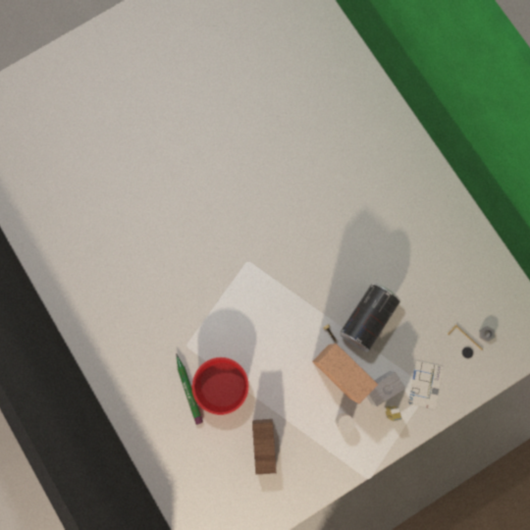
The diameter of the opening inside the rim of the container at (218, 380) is 0.10 meters.
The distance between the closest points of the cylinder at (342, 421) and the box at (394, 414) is 0.07 meters.
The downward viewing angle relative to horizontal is 82°.
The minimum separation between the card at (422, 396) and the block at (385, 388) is 0.02 meters.
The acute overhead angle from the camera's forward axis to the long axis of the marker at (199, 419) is 19°.
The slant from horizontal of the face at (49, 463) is 89°.
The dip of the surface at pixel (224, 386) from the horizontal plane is 0°.
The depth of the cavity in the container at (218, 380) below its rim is 0.05 meters.
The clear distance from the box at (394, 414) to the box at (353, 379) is 0.06 meters.
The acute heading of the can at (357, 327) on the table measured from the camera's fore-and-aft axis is 35°.
